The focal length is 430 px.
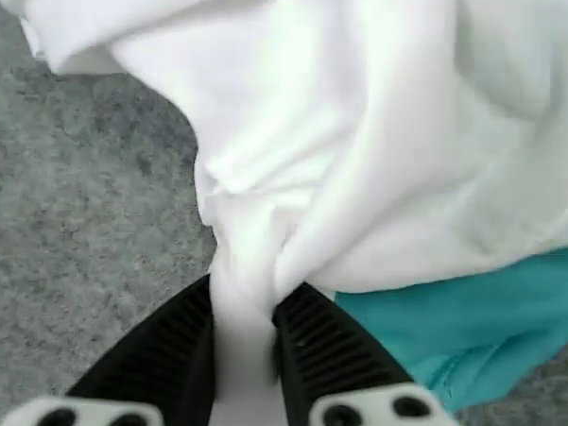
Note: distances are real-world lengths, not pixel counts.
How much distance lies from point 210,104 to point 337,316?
70mm

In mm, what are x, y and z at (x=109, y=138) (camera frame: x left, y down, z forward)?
(63, -27, 152)

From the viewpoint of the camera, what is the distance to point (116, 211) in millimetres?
160

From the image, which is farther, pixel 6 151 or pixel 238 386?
pixel 6 151

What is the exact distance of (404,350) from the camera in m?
0.15

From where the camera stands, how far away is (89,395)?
0.257 feet

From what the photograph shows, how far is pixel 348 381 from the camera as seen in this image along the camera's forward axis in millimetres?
86

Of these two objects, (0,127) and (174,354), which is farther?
(0,127)

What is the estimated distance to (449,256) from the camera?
0.445 ft

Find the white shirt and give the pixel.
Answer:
(354, 124)

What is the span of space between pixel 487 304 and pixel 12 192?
0.17 metres

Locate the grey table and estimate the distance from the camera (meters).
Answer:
(61, 218), 0.160 meters

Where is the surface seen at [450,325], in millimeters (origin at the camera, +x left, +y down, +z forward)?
(-56, 38, 148)

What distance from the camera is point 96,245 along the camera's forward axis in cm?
16.3

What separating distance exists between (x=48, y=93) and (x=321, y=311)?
12.0cm

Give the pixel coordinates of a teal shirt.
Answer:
(467, 326)

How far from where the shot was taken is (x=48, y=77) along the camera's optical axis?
14.6 centimetres

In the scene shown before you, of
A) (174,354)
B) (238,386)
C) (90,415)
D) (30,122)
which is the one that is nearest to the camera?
(90,415)

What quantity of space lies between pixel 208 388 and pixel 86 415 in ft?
0.11

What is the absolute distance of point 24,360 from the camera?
0.581ft
